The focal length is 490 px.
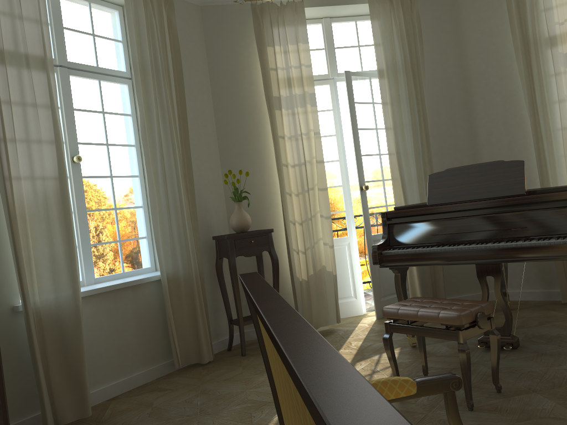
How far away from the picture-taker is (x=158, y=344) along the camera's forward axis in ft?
13.8

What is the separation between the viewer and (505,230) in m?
3.50

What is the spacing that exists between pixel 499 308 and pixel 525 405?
2444 mm

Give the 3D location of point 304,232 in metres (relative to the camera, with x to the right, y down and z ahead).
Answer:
(0.21, 0.21, 4.98)

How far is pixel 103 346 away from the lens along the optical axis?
3808mm

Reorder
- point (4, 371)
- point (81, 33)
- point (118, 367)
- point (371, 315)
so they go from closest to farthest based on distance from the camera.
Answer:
point (4, 371)
point (118, 367)
point (81, 33)
point (371, 315)

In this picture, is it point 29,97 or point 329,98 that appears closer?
point 29,97

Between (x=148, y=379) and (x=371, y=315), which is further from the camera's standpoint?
(x=371, y=315)

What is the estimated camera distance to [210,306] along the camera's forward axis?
475cm

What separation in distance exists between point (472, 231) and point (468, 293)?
6.84 feet

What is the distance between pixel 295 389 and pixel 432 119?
16.8 ft

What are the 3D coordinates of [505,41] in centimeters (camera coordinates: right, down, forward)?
(235, -181, 520)

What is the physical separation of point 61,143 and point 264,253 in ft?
7.66

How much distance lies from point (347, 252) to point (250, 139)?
66.1 inches

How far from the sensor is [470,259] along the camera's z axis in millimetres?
3460

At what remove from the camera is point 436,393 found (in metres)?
1.44

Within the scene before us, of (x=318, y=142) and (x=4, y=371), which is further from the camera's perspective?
(x=318, y=142)

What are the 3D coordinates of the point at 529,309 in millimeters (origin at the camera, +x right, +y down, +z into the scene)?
(2428, 961, 4854)

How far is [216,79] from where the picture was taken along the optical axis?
508 cm

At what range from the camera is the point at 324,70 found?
5.58m

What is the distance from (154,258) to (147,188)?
67cm

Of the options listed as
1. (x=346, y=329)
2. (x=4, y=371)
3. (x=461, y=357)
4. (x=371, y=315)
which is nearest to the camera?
(x=461, y=357)

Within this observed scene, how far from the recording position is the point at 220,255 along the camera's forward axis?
468 centimetres
